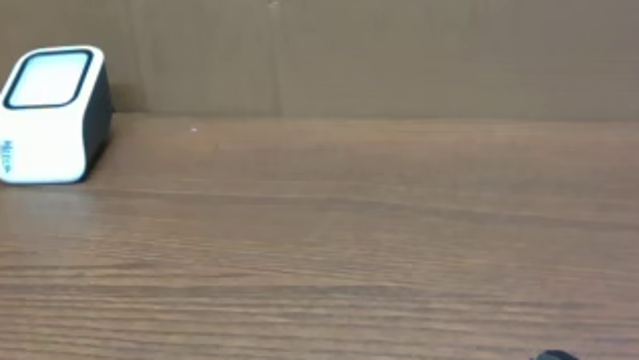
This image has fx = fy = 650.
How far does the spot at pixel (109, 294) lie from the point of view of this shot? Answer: 41.1 centimetres
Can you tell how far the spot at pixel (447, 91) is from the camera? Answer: 61.8 centimetres
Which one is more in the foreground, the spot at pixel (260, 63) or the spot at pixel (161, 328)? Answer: the spot at pixel (161, 328)
